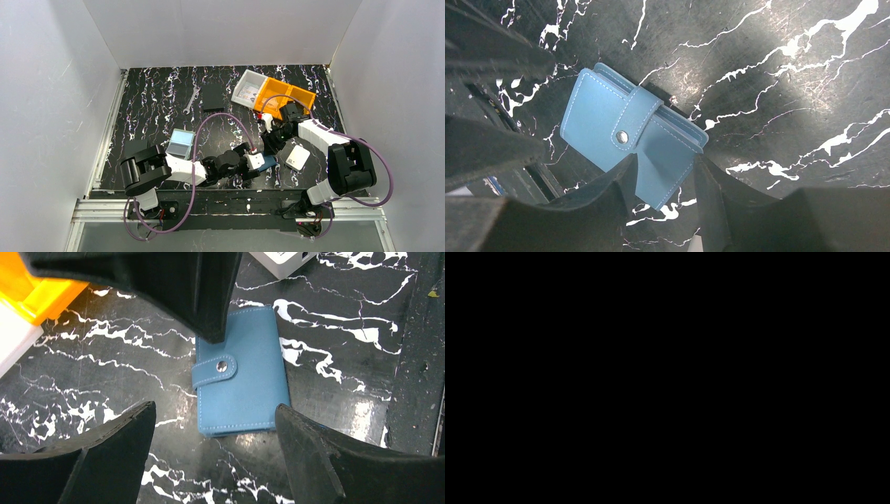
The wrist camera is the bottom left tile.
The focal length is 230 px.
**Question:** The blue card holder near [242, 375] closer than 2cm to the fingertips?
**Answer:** No.

